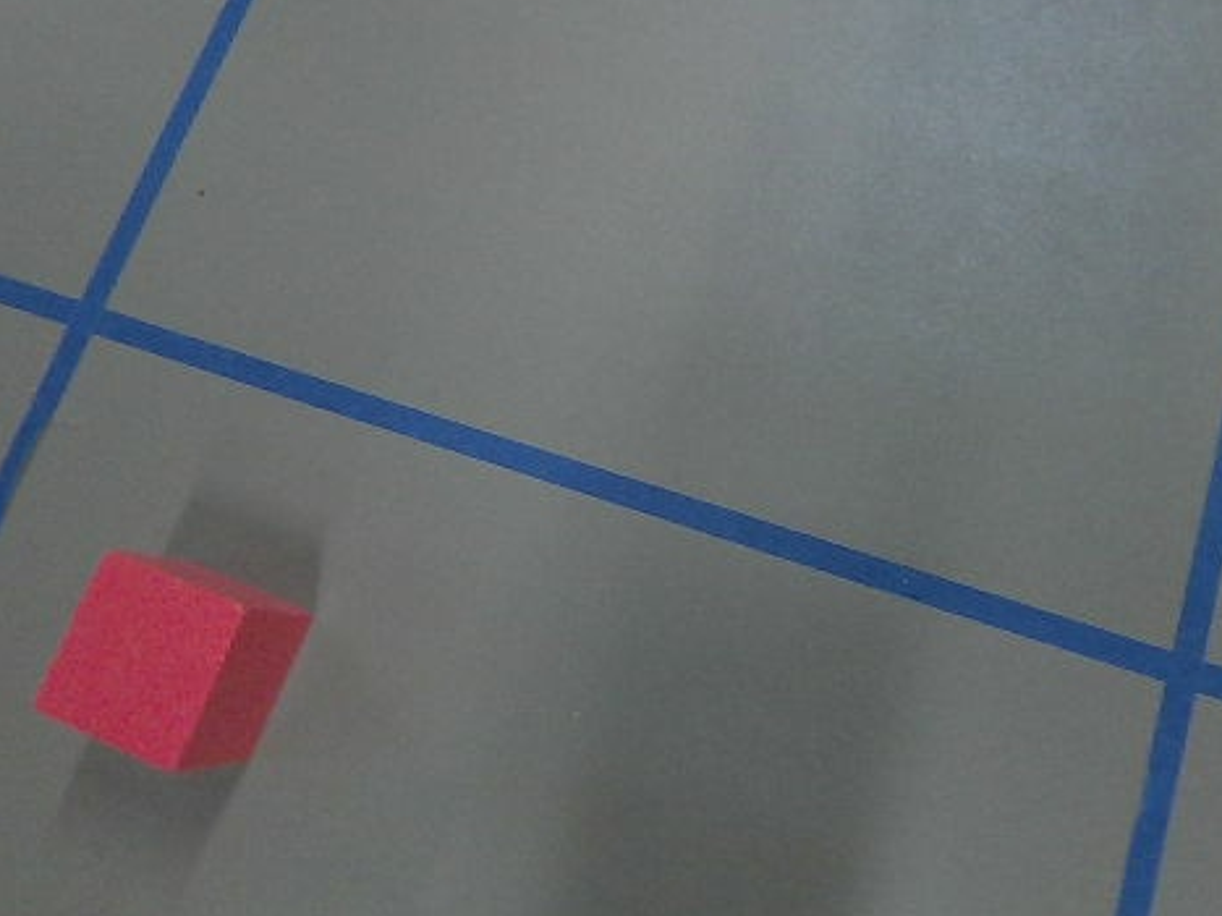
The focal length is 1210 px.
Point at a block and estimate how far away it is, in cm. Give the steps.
Position in the image: (168, 668)
Edges: (74, 618), (270, 706)
Apparent span = √((270 − 74)² + (706 − 618)²) = 215 px
Physical span ≈ 6.7 cm
Distance from the camera = focal length × physical span ÷ apparent span = 1210 × 6.7 ÷ 215 = 37.7 cm
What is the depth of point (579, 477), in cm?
41.8
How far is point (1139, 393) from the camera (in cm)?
41.4
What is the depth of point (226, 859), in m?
0.392
